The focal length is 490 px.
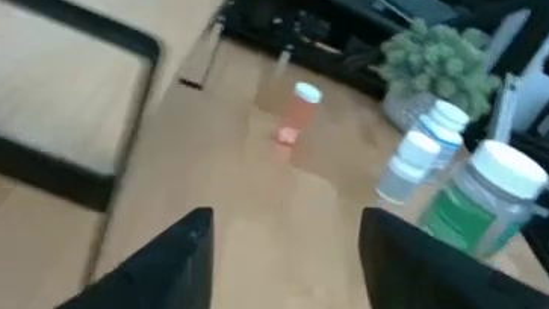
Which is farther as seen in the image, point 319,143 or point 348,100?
point 348,100

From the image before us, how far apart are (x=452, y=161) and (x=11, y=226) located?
0.579 metres

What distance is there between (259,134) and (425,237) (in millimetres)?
423

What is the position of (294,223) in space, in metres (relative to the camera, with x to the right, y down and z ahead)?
(0.015, 0.055, 0.395)

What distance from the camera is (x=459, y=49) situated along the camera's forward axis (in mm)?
637

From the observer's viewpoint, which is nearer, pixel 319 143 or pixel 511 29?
pixel 319 143

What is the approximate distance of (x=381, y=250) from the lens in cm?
9.0

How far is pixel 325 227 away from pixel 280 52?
399 millimetres

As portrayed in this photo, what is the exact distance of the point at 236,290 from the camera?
0.303 meters

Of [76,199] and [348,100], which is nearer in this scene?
[76,199]

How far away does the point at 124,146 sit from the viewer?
0.395 feet

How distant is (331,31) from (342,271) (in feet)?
2.447

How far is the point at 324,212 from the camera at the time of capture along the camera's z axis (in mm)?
429

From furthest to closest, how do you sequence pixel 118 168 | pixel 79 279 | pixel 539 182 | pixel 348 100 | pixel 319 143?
pixel 348 100 → pixel 319 143 → pixel 539 182 → pixel 79 279 → pixel 118 168

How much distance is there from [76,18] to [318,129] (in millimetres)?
499

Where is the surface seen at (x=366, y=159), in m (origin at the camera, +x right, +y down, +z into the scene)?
(0.103, 0.006, 0.567)

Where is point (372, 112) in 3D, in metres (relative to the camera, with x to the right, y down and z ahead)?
(0.140, -0.060, 0.722)

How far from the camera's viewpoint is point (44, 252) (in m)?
0.262

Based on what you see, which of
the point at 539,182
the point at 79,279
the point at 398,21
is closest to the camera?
the point at 79,279

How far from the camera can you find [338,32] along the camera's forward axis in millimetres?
1023

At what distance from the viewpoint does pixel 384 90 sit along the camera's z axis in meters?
0.775

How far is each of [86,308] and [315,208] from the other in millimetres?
373

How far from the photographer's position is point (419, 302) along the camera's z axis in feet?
0.245
